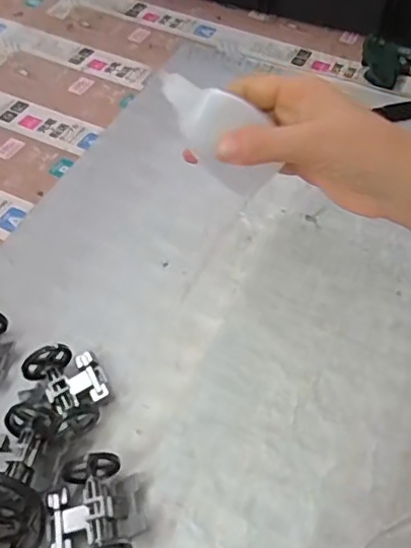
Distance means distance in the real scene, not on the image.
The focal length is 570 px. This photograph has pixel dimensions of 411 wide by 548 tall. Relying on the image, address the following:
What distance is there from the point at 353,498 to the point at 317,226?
18.6 centimetres

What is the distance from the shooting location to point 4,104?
0.51 m

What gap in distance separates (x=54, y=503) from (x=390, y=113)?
0.39 m

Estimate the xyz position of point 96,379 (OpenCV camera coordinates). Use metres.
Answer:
(-0.061, 0.059, 0.335)

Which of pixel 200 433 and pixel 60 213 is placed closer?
pixel 200 433

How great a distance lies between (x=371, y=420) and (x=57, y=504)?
0.17 meters

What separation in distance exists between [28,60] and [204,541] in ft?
1.48

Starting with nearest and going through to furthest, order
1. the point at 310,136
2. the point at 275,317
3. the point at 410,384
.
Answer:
the point at 310,136, the point at 410,384, the point at 275,317

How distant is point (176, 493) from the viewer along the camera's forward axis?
30.4 cm

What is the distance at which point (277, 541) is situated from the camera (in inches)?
11.32

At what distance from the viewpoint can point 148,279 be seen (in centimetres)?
38.5

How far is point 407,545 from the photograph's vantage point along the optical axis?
0.28 metres

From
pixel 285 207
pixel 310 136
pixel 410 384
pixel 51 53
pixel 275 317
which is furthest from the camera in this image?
pixel 51 53

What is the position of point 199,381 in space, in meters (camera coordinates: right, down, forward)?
(-0.003, 0.062, 0.340)

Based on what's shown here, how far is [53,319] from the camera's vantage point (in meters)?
0.37

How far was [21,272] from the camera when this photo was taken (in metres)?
0.39

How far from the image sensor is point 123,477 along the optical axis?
0.31 metres

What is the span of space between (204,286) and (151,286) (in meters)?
0.04

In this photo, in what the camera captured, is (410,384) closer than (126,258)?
Yes

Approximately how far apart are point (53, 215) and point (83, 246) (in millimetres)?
39

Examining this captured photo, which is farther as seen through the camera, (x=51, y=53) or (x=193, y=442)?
(x=51, y=53)

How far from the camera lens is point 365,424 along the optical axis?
31.9cm

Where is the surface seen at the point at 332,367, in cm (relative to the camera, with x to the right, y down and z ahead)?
(7.6, 5.5, 34.1)
